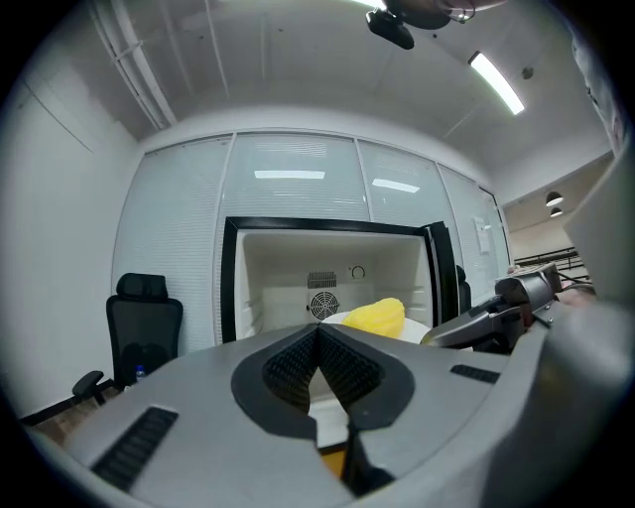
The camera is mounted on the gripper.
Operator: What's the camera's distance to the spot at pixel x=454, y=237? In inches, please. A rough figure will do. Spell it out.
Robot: Forty-six inches
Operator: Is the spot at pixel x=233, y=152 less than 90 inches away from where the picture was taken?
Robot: Yes
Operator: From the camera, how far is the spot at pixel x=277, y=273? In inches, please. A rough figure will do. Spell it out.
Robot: Sixteen inches
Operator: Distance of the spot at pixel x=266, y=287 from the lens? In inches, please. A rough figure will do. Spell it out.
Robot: Fifteen inches
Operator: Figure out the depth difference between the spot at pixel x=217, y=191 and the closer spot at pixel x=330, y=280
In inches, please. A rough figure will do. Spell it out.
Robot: Eighteen inches
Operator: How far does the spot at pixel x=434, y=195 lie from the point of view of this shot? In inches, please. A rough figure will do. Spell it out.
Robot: Forty-eight inches
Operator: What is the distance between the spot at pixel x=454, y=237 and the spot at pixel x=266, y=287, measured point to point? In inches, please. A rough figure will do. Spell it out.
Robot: Sixty-eight inches
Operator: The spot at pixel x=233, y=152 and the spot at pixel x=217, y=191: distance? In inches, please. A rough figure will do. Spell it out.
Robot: Fifteen inches
